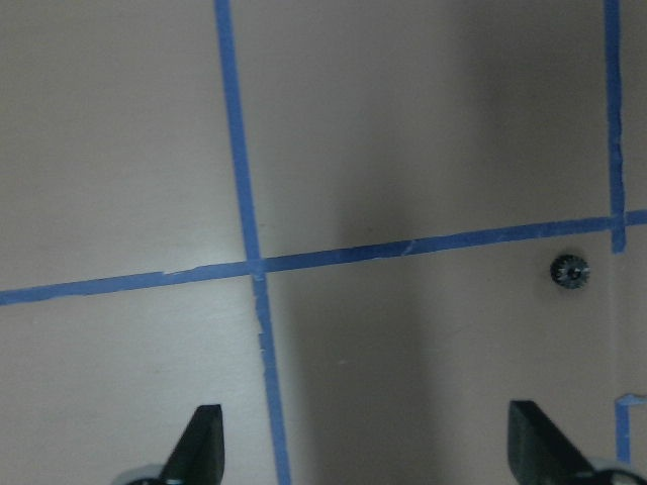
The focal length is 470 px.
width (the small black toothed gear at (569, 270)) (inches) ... 1
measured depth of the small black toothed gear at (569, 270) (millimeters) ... 314
